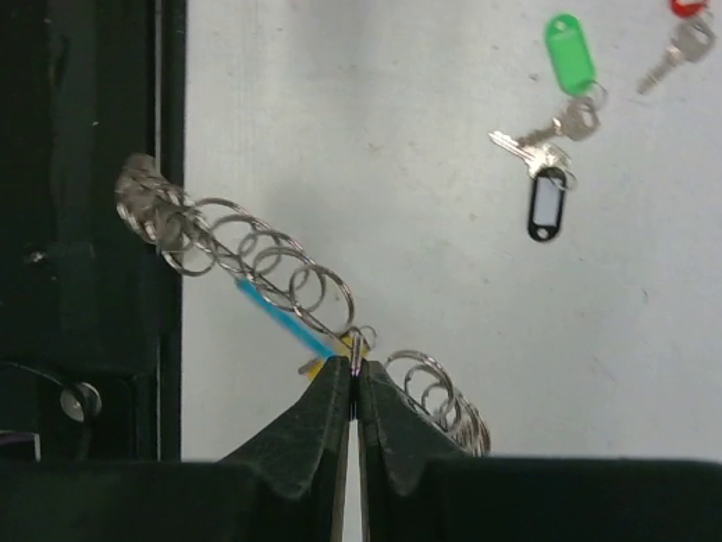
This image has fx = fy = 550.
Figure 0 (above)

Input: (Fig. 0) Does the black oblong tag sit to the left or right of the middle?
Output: right
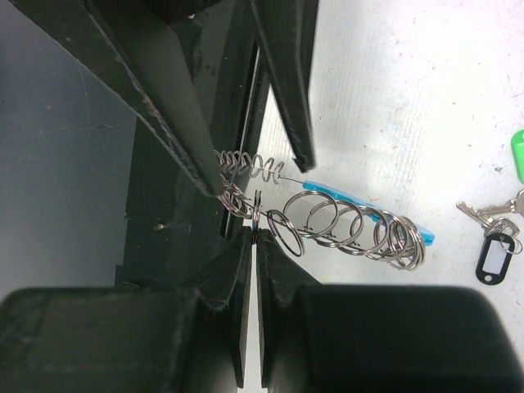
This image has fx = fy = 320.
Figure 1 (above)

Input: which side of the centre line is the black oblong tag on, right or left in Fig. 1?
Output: right
